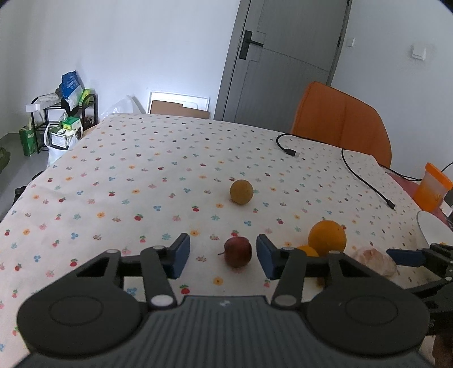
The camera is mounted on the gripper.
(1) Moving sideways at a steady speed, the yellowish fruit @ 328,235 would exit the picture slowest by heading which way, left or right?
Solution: left
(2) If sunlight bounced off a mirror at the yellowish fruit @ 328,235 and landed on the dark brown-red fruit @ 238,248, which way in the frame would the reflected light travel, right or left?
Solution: left
